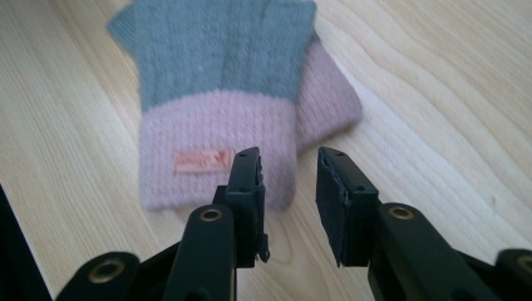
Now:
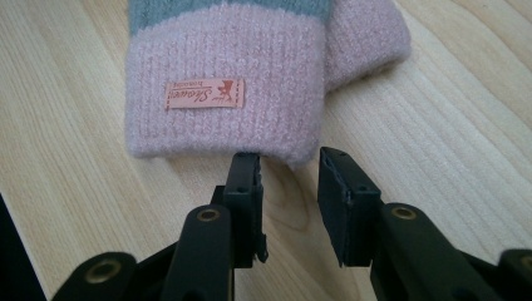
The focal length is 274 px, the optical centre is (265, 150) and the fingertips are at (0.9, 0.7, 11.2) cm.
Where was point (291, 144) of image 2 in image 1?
[273, 198]
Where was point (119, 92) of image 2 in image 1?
[132, 154]
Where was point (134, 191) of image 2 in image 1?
[146, 237]
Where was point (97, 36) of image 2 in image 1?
[111, 107]
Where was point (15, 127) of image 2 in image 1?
[41, 186]
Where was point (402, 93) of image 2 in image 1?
[360, 147]
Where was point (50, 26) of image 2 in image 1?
[72, 100]
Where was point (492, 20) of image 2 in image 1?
[424, 88]
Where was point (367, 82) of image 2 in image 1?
[332, 139]
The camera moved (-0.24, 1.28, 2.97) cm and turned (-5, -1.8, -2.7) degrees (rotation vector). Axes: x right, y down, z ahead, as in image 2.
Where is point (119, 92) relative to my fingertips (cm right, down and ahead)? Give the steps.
Match in image 1: (132, 154)
Lens distortion: small
Corrected for the turn = (132, 154) rotated by (5, 1.8, 2.7) degrees = (143, 124)
Shift in y = 124 - 92 = 32 px
Pixels from centre = 124 - 150 = -26 px
Depth = (focal length × move down - pixels from centre × move ahead) / shift = (274 × 1.28 - (-26) × 2.97) / 32 = (350.72 - (-77.22)) / 32 = 427.94 / 32 = 13.4 cm
Right of the camera = (x - centre x) × depth / focal length = (119 - 265) × 13.4 / 274 = -7.1 cm
Down from the camera = (y - centre y) × depth / focal length = (92 - 150) × 13.4 / 274 = -2.8 cm
Offset = (right, down, depth) - fingertips = (-7.1, -2.8, 13.4) - (0.9, 0.7, 11.2) = (-8.0, -3.5, 2.2) cm
Between the fingers? no
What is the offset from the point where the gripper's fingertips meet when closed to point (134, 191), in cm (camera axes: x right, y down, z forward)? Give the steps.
Match in image 1: (146, 237)
Lens distortion: small
Corrected for the turn = (146, 237) rotated by (5, 1.8, 2.7) degrees = (155, 205)
Shift in x = 155 - 134 = 21 px
Pixels from centre = 155 - 265 = -110 px
Depth = (focal length × move right - pixels from centre × move ahead) / shift = (274 × (-0.24) - (-110) × 2.97) / 21 = (-65.76 - (-326.7)) / 21 = 260.94 / 21 = 12.4 cm
Right of the camera = (x - centre x) × depth / focal length = (134 - 265) × 12.4 / 274 = -5.9 cm
Down from the camera = (y - centre y) × depth / focal length = (191 - 150) × 12.4 / 274 = 1.9 cm
Offset = (right, down, depth) - fingertips = (-5.9, 1.9, 12.4) - (0.9, 0.7, 11.2) = (-6.8, 1.2, 1.2) cm
Between the fingers? no
